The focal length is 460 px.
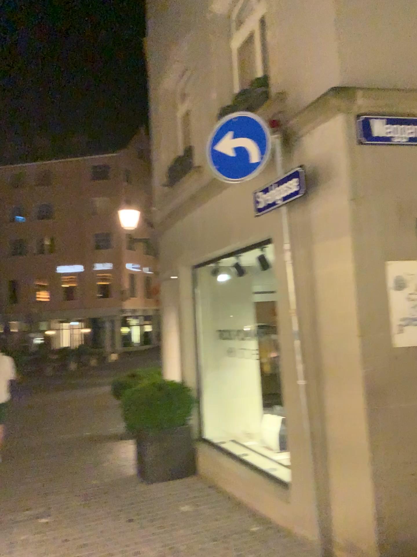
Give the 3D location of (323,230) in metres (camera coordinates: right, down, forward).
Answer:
(0.84, -0.30, 3.37)

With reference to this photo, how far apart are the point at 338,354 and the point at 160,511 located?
242cm

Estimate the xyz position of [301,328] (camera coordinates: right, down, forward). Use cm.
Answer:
(68, 40, 335)

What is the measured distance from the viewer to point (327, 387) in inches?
132

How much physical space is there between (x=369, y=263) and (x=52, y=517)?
3.72 metres

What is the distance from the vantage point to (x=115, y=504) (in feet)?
15.1

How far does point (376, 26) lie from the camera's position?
11.3 feet

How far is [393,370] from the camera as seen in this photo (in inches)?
114

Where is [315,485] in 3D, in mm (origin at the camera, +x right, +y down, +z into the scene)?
(790, 1563, 3416)

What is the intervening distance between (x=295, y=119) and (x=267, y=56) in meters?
1.21

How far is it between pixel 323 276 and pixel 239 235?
153 centimetres

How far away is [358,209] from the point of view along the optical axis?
10.2 ft

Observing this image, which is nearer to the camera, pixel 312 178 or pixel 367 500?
pixel 367 500

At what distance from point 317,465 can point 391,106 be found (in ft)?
8.45

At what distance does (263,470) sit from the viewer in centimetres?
445

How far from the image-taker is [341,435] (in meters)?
3.25

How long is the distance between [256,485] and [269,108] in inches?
137

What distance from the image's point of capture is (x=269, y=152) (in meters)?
4.07

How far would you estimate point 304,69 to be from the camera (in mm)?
3715
